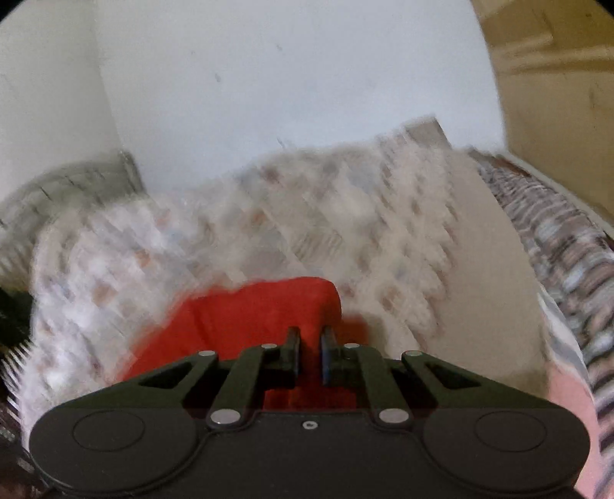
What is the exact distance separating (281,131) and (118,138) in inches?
52.30

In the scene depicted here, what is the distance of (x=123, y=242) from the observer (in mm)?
708

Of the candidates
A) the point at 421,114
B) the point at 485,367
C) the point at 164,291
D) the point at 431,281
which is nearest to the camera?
the point at 485,367

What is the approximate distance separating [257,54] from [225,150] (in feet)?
1.944

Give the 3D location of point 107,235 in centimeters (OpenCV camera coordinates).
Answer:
(-65.1, -9.3, 75.0)

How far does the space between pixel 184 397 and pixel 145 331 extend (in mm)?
419

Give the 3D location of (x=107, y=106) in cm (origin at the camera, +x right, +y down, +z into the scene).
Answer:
(-152.3, -118.1, 150.2)

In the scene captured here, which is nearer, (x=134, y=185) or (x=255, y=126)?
(x=255, y=126)

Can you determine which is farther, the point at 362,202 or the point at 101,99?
the point at 101,99

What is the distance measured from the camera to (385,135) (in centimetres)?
125.5

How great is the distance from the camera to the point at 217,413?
0.056 metres

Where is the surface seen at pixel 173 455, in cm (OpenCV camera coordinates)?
(-2.6, 3.6, 4.1)

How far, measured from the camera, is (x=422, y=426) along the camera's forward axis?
0.051 m

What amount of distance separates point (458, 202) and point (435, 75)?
102.8cm

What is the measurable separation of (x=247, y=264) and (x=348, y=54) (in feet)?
3.953

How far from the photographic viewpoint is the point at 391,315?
0.280 m

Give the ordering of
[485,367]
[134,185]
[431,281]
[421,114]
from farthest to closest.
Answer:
[134,185]
[421,114]
[431,281]
[485,367]

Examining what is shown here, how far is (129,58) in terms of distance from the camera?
1290mm

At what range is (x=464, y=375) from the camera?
0.230ft

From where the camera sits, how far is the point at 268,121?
4.513 feet

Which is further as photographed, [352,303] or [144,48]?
[144,48]

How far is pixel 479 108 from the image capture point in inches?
40.64

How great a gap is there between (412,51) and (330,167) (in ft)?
3.063
